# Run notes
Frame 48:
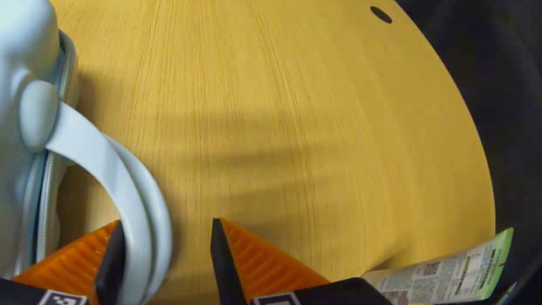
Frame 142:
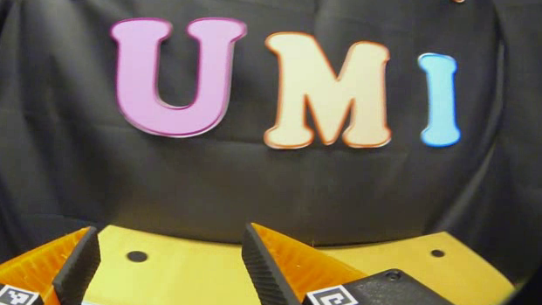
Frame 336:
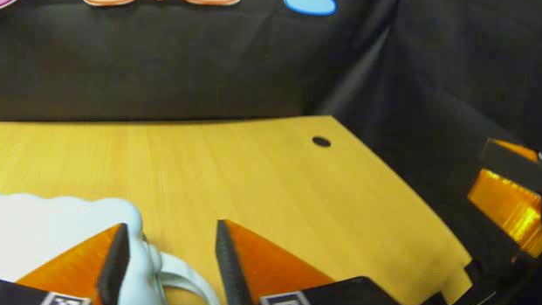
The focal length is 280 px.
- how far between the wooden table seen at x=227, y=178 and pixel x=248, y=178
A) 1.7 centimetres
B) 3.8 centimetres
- B) 3.8 centimetres
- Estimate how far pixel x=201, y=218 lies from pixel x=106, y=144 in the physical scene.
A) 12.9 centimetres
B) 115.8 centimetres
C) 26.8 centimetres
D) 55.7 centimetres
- C) 26.8 centimetres
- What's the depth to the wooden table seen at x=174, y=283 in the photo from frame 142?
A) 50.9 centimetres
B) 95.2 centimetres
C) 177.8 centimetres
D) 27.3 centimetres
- A) 50.9 centimetres
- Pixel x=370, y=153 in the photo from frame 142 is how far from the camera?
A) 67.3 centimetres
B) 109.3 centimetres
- A) 67.3 centimetres
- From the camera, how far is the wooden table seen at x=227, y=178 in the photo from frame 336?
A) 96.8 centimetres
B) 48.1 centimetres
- B) 48.1 centimetres
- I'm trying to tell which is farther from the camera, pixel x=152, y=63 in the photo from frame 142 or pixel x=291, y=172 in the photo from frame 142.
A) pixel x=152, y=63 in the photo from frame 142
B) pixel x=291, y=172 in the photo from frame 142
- B) pixel x=291, y=172 in the photo from frame 142
